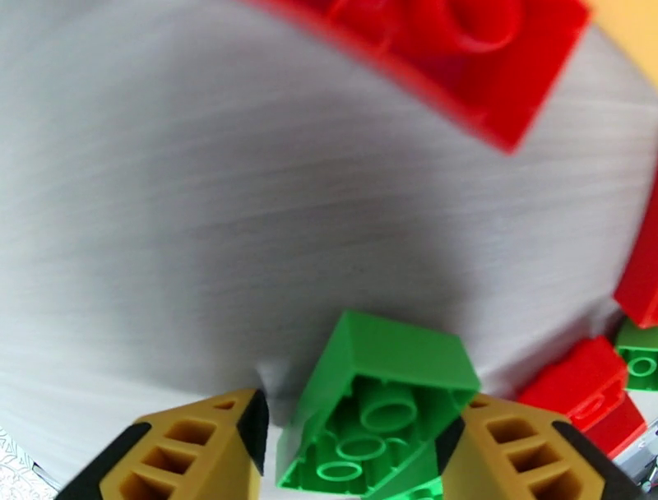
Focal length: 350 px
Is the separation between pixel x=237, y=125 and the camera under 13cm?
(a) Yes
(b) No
(a) Yes
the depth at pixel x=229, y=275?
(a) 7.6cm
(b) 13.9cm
(a) 7.6cm
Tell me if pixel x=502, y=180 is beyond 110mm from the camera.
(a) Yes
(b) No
(b) No
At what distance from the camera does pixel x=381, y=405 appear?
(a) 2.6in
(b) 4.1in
(a) 2.6in
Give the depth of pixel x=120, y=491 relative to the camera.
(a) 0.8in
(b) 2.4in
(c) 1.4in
(c) 1.4in
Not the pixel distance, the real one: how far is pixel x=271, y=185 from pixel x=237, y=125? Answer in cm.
1.4cm.
